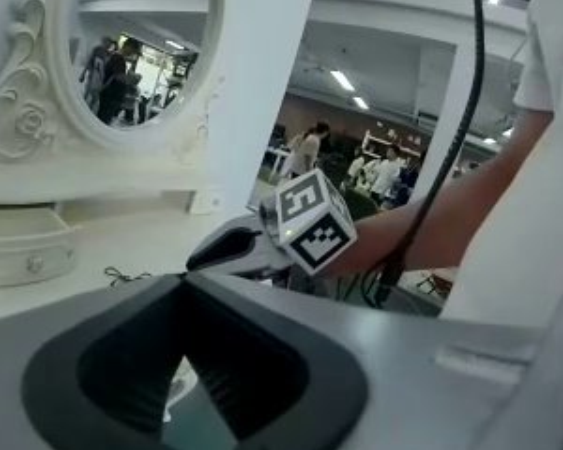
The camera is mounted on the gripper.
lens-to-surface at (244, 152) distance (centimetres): 134
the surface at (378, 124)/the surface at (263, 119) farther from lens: surface at (378, 124)
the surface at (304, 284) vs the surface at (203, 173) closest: surface at (304, 284)
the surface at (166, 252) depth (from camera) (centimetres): 63
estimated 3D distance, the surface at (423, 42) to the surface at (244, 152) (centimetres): 314
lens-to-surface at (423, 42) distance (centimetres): 305
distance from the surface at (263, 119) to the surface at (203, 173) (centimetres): 52
